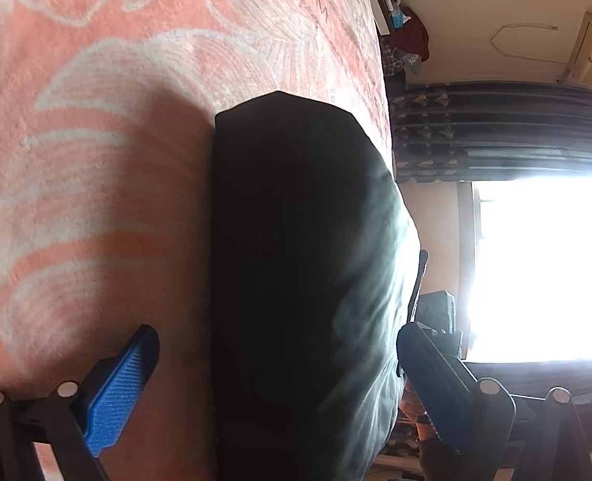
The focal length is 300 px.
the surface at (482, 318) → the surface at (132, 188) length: 255.6 centimetres
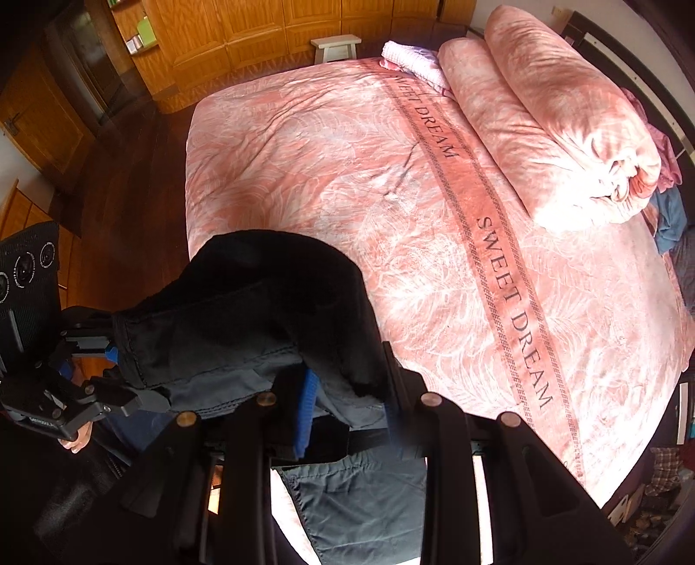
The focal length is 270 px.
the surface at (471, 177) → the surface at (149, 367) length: 63.9 centimetres
